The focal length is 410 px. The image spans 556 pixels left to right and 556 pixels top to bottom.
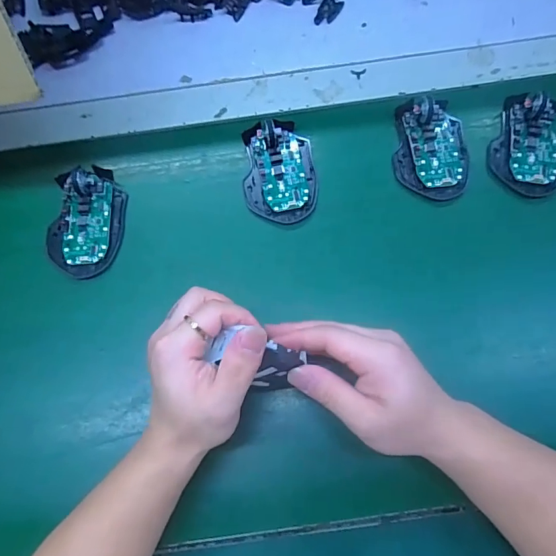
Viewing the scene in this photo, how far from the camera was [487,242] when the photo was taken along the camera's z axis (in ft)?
1.293

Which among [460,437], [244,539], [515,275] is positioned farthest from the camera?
[515,275]

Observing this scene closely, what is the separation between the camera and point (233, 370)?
256mm

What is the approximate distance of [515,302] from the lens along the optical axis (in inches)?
14.87

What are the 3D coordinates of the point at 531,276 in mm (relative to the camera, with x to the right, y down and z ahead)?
(235, -2, 384)

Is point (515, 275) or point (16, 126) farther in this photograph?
point (16, 126)

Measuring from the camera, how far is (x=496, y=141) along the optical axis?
0.431 meters

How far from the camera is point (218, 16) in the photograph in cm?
50.2

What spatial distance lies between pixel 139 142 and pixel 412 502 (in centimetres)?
43.7

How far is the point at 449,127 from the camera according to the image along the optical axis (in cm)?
43.6

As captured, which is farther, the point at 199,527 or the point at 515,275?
the point at 515,275

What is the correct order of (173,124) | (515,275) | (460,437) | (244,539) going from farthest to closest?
1. (173,124)
2. (515,275)
3. (244,539)
4. (460,437)

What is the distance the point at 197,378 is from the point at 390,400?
13.0 centimetres

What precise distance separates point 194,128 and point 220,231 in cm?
12.9

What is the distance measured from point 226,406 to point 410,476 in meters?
0.184

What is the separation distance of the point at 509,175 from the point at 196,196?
0.318 meters

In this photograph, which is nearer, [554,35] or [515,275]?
[515,275]

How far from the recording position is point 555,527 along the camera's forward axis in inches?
10.54

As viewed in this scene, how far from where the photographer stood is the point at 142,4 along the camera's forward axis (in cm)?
49.9

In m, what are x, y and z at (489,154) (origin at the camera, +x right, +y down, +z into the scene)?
(0.218, -0.127, 0.428)

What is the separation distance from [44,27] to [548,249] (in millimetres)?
602

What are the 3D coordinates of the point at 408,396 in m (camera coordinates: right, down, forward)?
(0.087, 0.080, 0.278)

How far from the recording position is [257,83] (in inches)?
18.53
